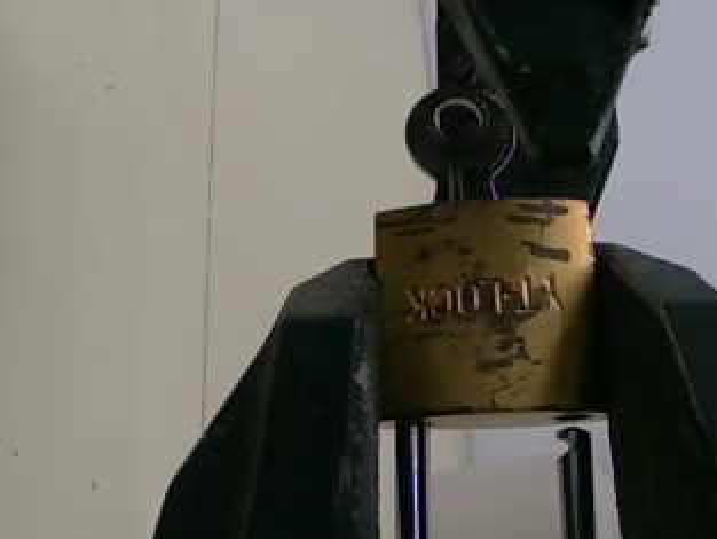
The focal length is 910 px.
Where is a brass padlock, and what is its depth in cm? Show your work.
Location: (482, 278)
Edge pixels: (484, 200), (491, 422)
Size in the image = √((491 - 484)² + (422 - 200)²) = 222 px
Actual size ≈ 2.3 cm
Depth = focal length × actual size / size in the image = 910 × 2.3 / 222 = 9.4 cm
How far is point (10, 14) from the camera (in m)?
0.24
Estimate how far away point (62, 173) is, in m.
0.24
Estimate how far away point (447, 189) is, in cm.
10.8
